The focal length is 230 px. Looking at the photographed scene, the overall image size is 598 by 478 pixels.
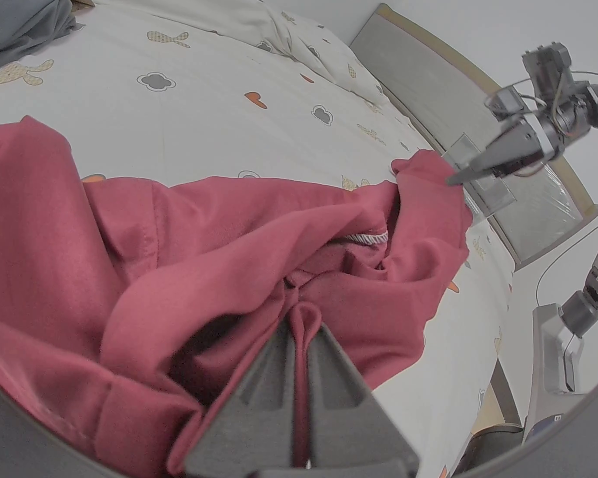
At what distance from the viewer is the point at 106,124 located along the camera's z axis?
5.75 inches

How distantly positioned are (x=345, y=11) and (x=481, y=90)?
815mm

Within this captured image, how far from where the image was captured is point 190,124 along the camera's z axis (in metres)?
0.201

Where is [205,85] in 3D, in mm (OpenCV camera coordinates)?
(-127, -203, 246)

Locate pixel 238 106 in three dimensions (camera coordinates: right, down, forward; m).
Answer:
(-0.080, -0.173, 0.260)

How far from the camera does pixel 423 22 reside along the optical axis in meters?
0.796

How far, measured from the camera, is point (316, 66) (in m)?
0.509

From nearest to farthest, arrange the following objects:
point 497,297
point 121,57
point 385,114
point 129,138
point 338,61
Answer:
point 129,138
point 121,57
point 497,297
point 338,61
point 385,114

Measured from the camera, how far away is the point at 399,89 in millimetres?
933

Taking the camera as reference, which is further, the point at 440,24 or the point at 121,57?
the point at 440,24

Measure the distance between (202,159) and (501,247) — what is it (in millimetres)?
982

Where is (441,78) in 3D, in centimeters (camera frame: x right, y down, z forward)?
(65.6, -70.1, 75.4)

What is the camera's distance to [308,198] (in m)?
0.188

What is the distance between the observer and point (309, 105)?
1.230 ft

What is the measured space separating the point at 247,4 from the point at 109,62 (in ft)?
1.361

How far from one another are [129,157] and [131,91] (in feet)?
0.341

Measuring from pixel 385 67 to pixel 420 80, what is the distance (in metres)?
0.233

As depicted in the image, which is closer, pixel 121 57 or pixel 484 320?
pixel 121 57

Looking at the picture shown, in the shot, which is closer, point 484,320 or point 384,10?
point 484,320

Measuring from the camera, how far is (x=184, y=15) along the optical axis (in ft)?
1.033

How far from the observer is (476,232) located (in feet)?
1.836

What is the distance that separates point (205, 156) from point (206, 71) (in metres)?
0.194

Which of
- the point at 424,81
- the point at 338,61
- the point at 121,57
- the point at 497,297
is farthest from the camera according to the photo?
the point at 424,81
